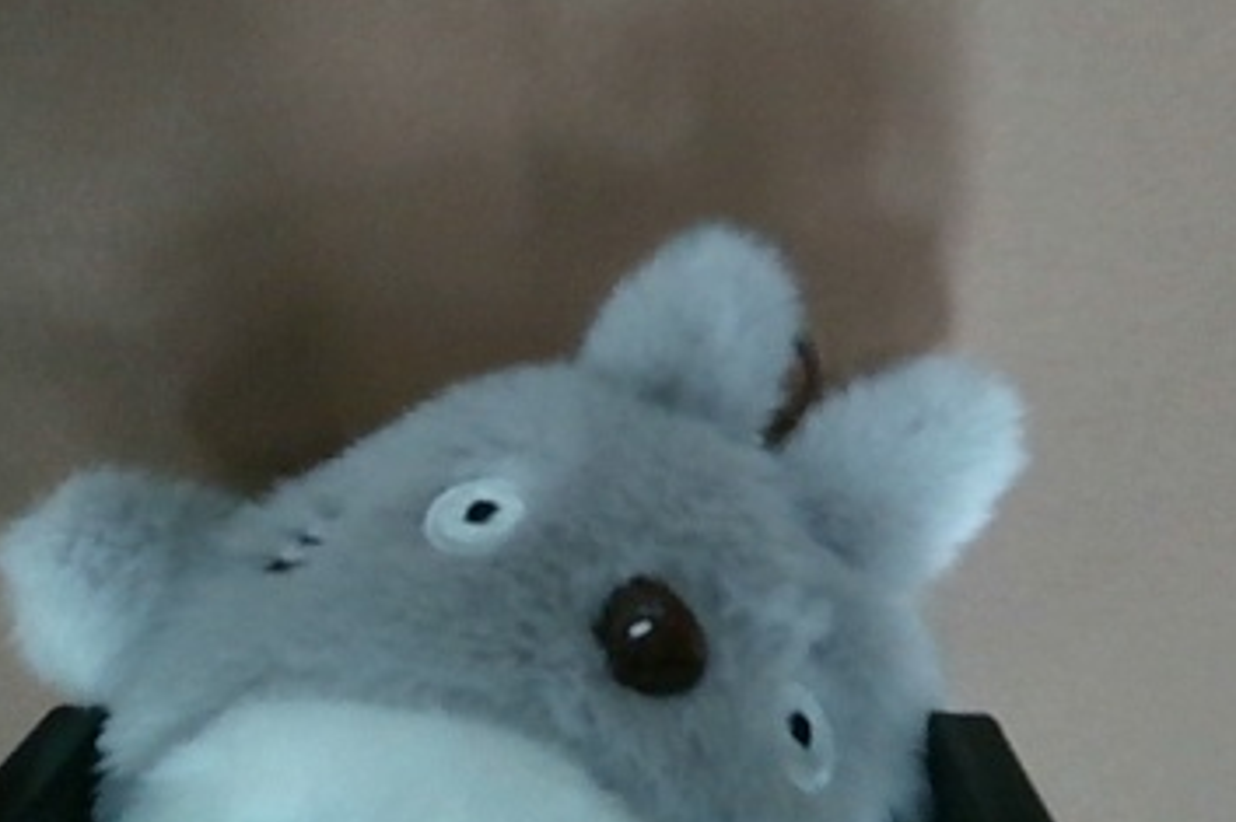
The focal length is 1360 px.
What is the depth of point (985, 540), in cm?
17.7
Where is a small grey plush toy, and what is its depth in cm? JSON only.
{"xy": [516, 743], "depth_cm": 11.1}
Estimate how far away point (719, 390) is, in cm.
14.1
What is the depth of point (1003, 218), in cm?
15.5
